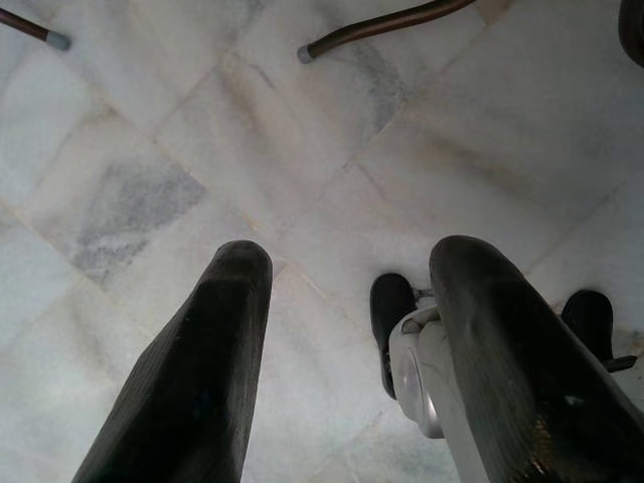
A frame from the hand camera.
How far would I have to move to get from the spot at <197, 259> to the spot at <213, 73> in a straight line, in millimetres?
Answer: Approximately 299 mm.
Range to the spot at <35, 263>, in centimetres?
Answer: Approximately 68.3 cm.
